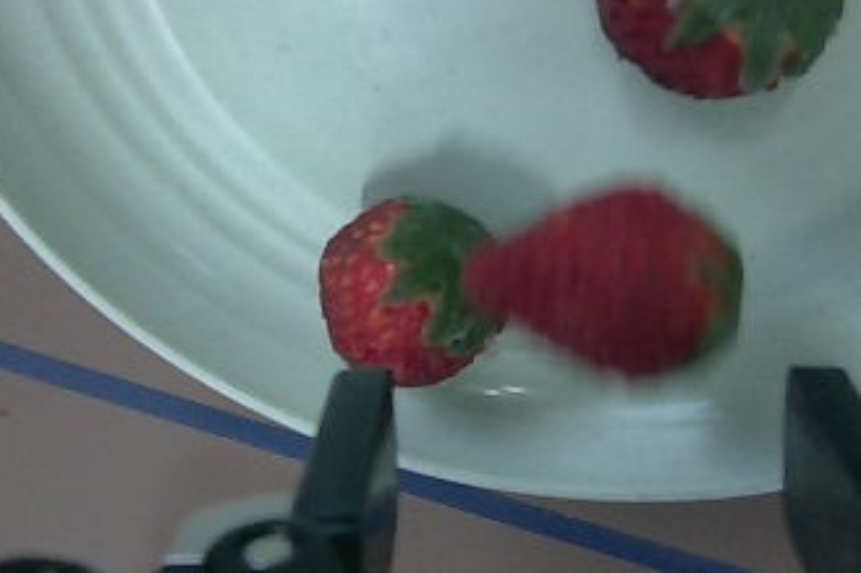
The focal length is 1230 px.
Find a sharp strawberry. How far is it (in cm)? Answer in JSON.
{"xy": [401, 286], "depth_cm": 19.6}
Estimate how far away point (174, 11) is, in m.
0.194
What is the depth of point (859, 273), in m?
0.200
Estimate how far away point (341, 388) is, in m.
0.145
